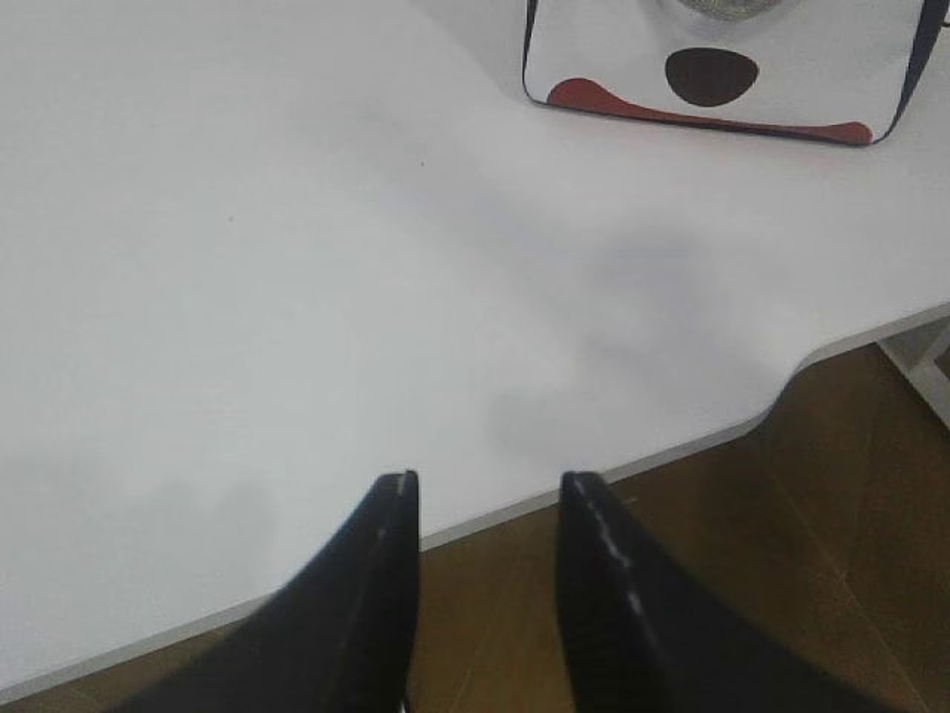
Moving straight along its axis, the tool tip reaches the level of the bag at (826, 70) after 35.6 cm.
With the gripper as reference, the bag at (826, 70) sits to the right.
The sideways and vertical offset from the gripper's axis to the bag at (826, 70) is 19.9 cm to the right and 6.4 cm up.
